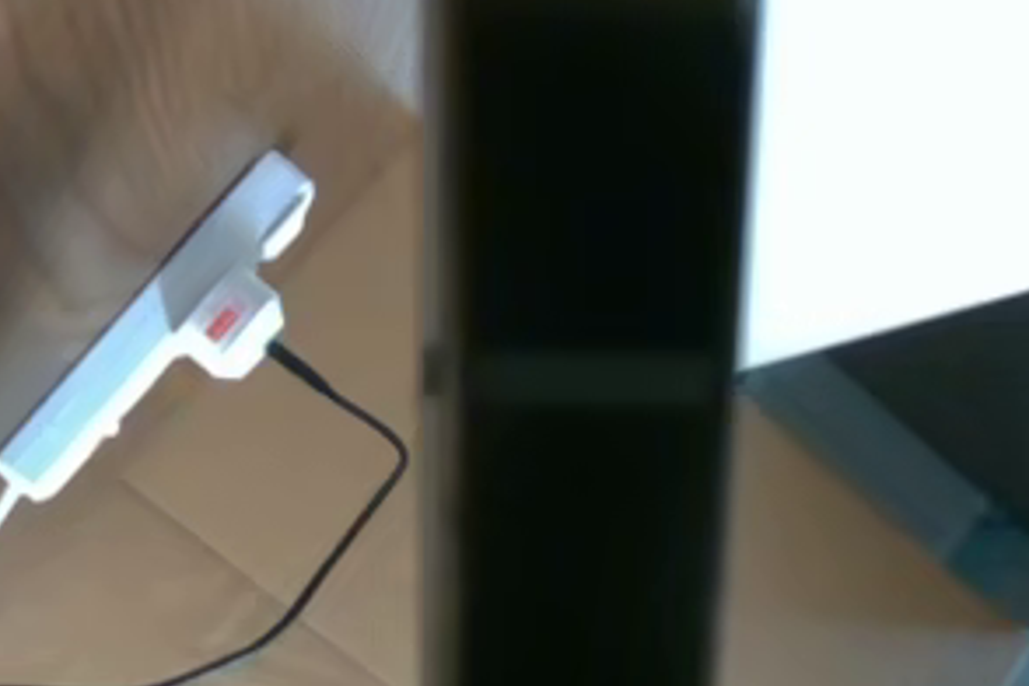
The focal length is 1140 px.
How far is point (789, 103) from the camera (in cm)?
66.3
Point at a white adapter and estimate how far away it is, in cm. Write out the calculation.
Pixel: (204, 316)
Edge pixels: (48, 496), (314, 194)
Span in pixels = sqrt((314 - 48)^2 + (496 - 194)^2) = 402 px
Physical span: about 20.6 cm
Depth = focal length * physical span / span in pixels = 1140 * 20.6 / 402 = 58.4 cm
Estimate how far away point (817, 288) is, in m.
0.85
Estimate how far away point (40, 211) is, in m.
0.36
